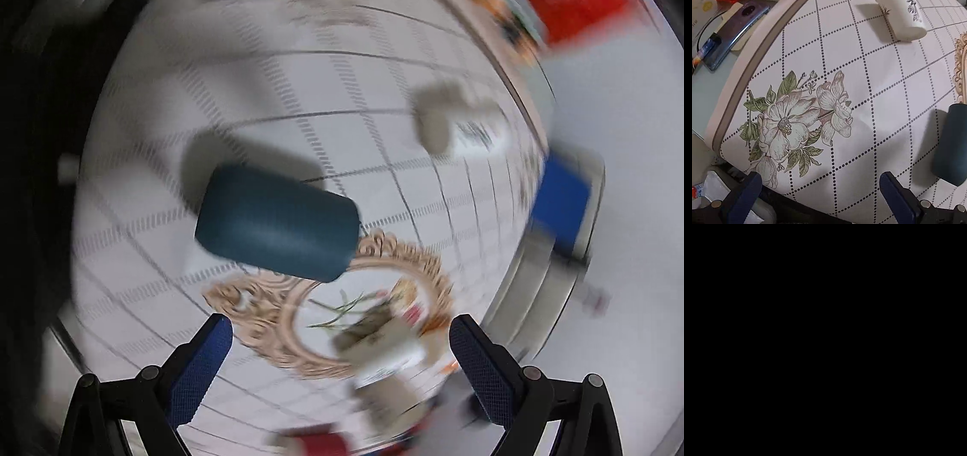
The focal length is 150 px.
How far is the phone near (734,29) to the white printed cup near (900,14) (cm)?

Roughly 26.9 centimeters

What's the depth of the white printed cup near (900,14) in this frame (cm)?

Roughly 15.5 centimeters

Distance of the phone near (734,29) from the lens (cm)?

Roughly 19.6 centimeters

